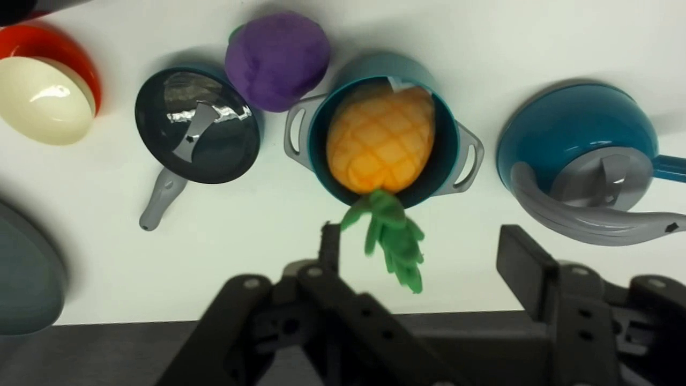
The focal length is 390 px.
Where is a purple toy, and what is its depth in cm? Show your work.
Position in the image: (280, 47)
Edges: (237, 90), (317, 24)
Size in the image = √((317 - 237)² + (90 - 24)²) = 104 px
Physical size ≈ 7.9 cm
Distance = focal length · physical size / size in the image = 390 · 7.9 / 104 = 29.6 cm
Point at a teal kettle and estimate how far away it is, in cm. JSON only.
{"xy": [580, 161], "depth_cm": 29.1}
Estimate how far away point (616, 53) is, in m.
0.321
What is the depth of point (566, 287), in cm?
11.1
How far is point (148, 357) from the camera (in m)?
1.079
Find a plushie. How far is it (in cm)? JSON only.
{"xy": [379, 140], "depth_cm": 25.7}
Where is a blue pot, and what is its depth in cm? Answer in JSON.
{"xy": [372, 67], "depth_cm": 28.6}
